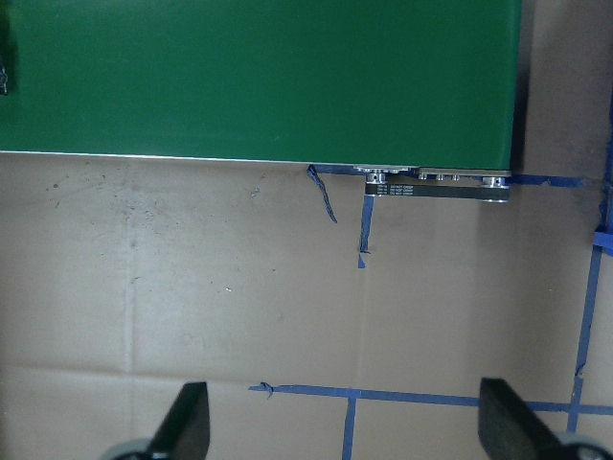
- Estimate how far from the lens the surface at (205, 239) is. (in centimetres) Leave out the unit.
= 46.9
- Compare the surface at (506, 23) with the surface at (356, 175): which one is closer to the camera?
= surface at (506, 23)
- distance the surface at (506, 23) and the surface at (126, 164)
(in centimetres) Leave out the unit.
= 38.0
- How far from the camera would you say the surface at (135, 227) is (centimetres)? Leave out the unit.
= 47.0
